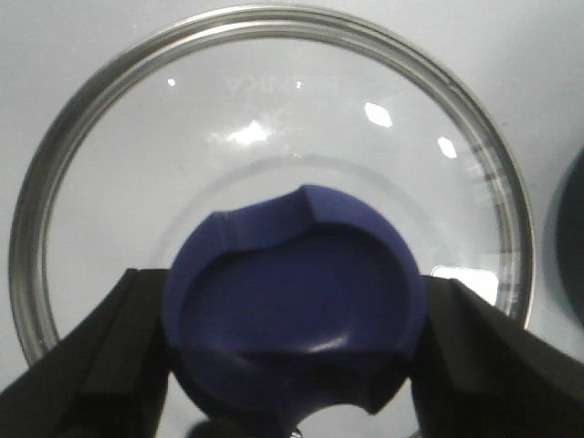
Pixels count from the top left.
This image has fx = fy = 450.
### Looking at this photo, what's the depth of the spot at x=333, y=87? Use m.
0.230 meters

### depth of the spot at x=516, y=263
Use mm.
201 millimeters

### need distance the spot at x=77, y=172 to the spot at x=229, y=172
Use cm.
7.5 centimeters

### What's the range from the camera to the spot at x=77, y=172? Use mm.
224 millimeters

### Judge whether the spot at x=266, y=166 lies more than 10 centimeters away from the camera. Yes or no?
yes

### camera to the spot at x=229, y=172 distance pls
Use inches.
9.2 inches

